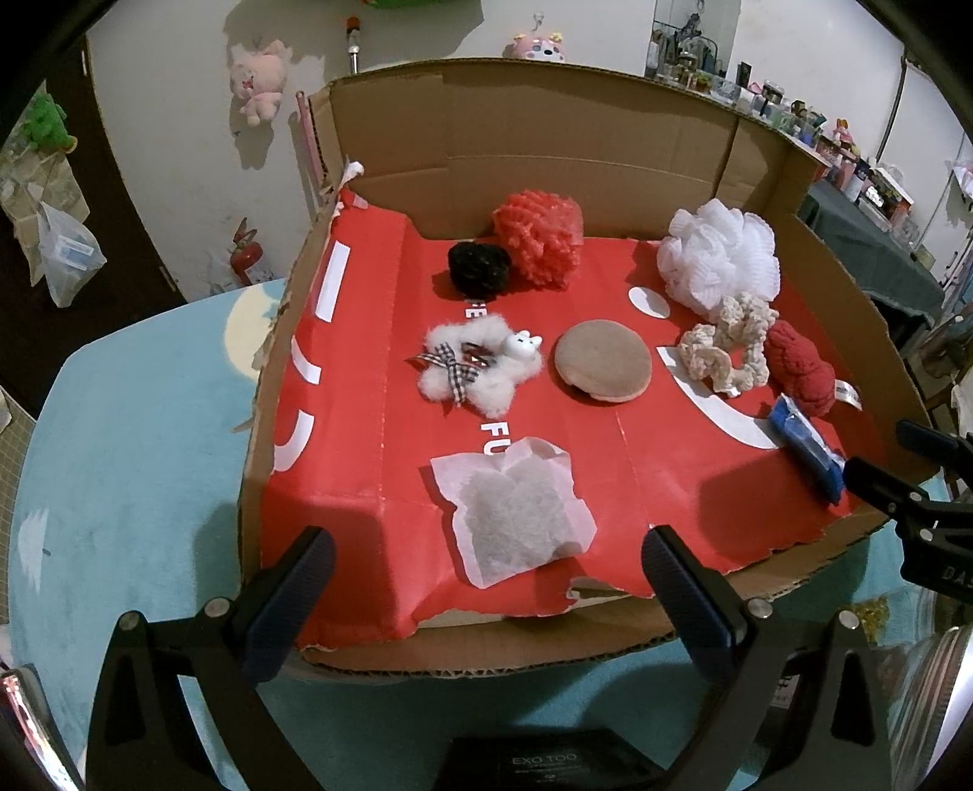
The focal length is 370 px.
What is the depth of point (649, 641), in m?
0.095
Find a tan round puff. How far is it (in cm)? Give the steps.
Location: (602, 361)
Edges: (561, 335), (648, 385)
Size in the image = √((648 - 561)² + (385 - 335)²) = 100 px
Actual size ≈ 5.3 cm
Distance from the camera = focal length × actual size / size in the image = 370 × 5.3 / 100 = 19.6 cm
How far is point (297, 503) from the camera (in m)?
0.120
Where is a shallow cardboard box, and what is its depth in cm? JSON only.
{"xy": [548, 140], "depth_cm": 19.1}
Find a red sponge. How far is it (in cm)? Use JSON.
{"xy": [539, 244], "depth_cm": 18.8}
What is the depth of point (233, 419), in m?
0.180
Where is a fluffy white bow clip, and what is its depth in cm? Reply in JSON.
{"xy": [475, 365], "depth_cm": 17.8}
